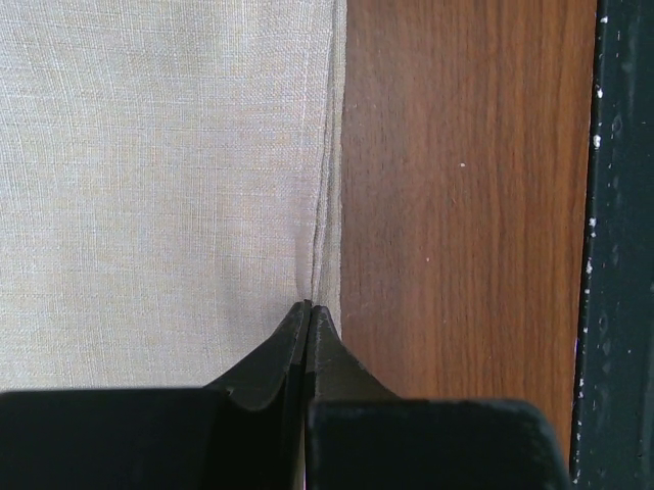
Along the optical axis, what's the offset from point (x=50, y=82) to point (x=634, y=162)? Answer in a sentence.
Relative to point (x=50, y=82), point (x=634, y=162) is further back by 5.7 centimetres.
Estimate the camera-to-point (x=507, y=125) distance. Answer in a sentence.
Point (x=507, y=125) has a depth from the camera of 19.4 centimetres.
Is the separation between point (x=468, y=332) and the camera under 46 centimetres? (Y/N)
Y
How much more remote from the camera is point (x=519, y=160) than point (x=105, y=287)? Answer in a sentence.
From the viewpoint, point (x=519, y=160) is farther than point (x=105, y=287) by approximately 3.2 centimetres.
